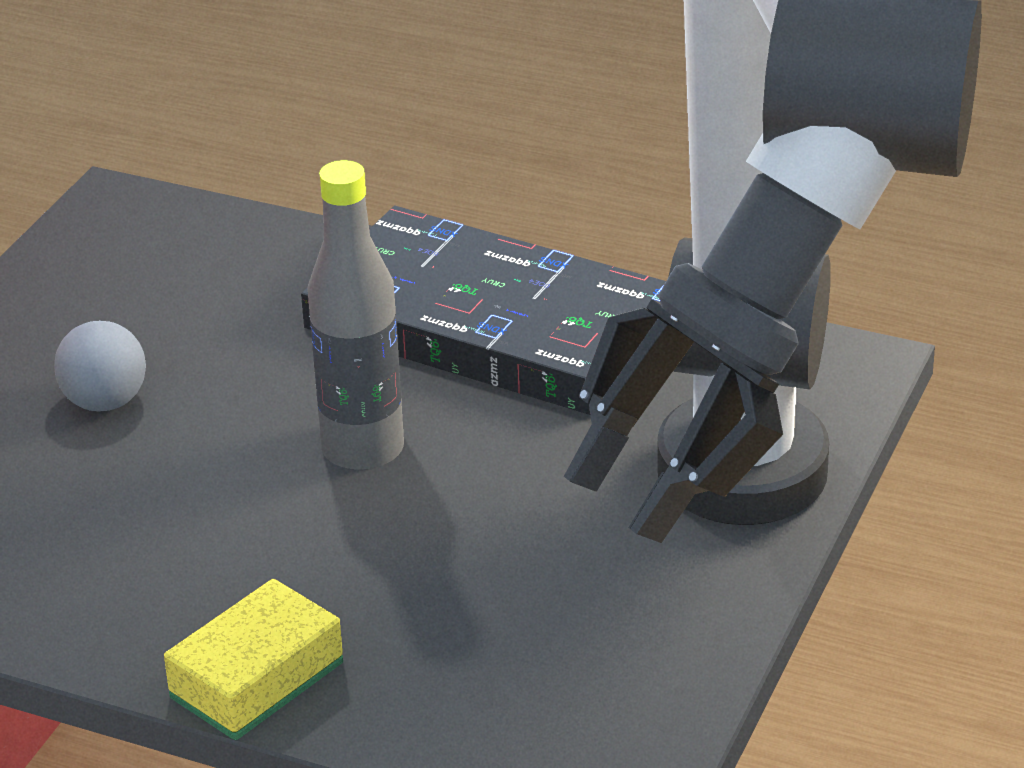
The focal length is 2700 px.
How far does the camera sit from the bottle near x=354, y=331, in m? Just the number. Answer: 1.86
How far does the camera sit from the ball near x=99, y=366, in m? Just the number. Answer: 1.95
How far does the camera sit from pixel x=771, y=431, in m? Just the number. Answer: 1.38
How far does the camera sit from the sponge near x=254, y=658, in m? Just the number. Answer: 1.71
